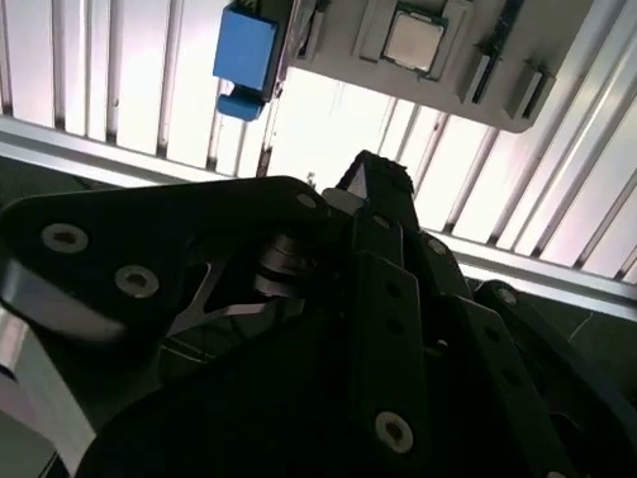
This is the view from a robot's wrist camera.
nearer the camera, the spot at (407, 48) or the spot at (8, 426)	the spot at (407, 48)
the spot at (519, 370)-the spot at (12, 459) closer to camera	the spot at (519, 370)
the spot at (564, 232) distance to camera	40.7 centimetres
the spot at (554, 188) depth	38.5 centimetres
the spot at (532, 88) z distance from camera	31.3 centimetres
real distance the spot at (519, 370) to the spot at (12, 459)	175.2 centimetres
